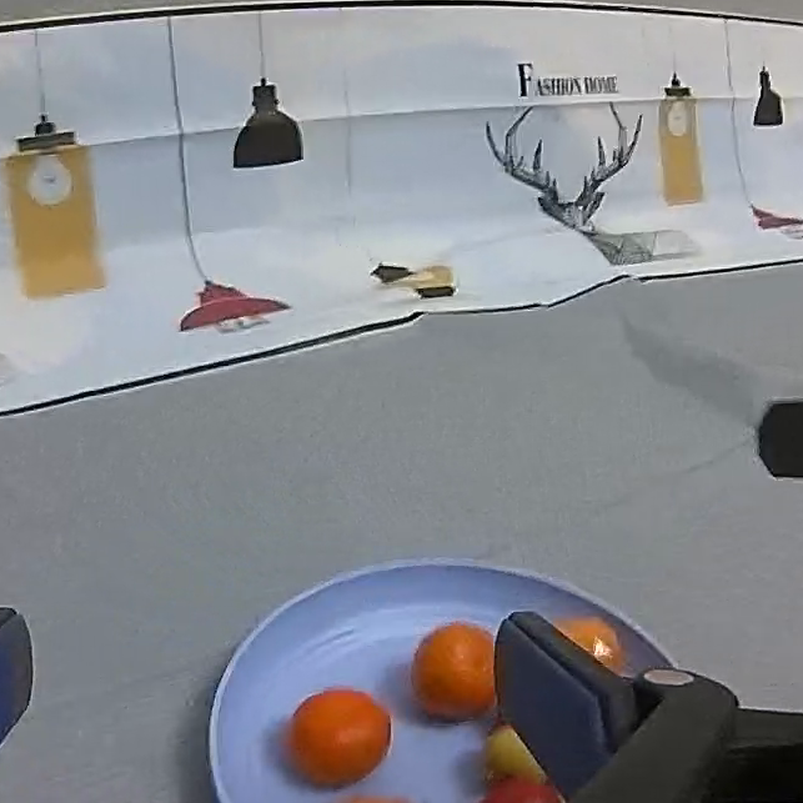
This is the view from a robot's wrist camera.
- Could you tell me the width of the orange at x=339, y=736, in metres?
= 0.040
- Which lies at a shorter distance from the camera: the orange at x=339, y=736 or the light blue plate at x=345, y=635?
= orange
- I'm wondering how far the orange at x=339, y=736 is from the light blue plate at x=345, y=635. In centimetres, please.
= 7.1
